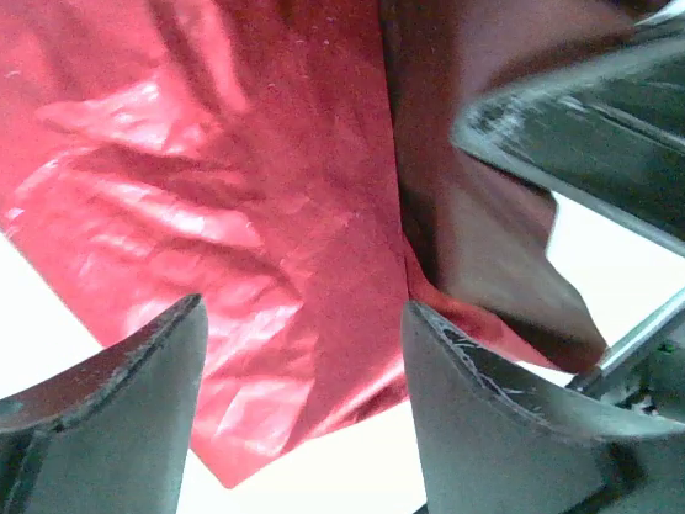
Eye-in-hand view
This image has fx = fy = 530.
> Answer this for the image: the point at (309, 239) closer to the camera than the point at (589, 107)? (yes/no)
No
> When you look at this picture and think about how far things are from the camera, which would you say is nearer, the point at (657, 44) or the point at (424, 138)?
The point at (657, 44)
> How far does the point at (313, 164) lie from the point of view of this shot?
24.3 centimetres
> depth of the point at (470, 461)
8.9 centimetres
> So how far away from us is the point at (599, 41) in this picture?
14.2 centimetres
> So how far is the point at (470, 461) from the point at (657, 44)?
11.0 centimetres
